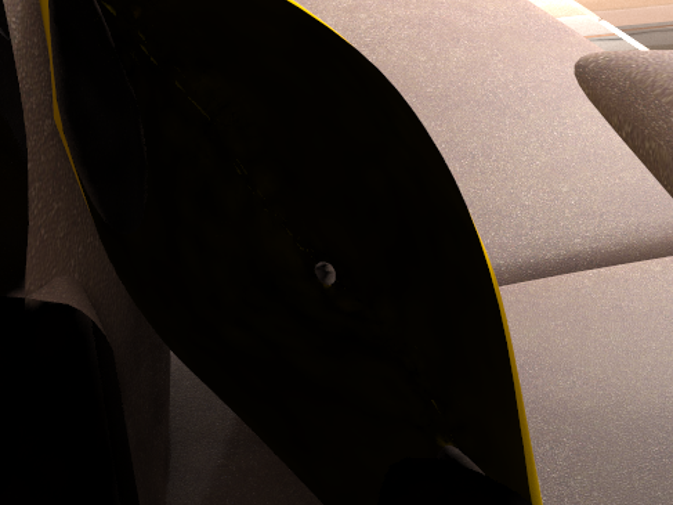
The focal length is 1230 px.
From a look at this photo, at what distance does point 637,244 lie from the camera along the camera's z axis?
143 cm

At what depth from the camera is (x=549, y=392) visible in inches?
44.3

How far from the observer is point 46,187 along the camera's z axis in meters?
0.87

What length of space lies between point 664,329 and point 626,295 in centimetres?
8

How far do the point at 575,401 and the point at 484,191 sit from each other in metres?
0.40

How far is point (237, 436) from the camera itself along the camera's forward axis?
1.06 metres

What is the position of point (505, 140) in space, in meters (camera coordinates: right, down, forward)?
(0.21, -0.14, 1.56)

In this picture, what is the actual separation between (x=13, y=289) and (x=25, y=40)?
0.59 ft

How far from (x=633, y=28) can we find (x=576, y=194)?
4.66 feet

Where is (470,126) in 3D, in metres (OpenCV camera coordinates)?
(0.17, -0.16, 1.58)

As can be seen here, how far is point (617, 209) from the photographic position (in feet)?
4.82

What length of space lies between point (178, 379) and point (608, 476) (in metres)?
0.39

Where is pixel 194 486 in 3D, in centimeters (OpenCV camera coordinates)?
(-12, 19, 101)

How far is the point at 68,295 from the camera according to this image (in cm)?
86

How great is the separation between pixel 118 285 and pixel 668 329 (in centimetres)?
57

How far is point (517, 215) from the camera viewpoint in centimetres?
143

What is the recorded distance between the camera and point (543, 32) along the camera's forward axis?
6.25 feet

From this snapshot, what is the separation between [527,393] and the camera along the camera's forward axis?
44.2 inches
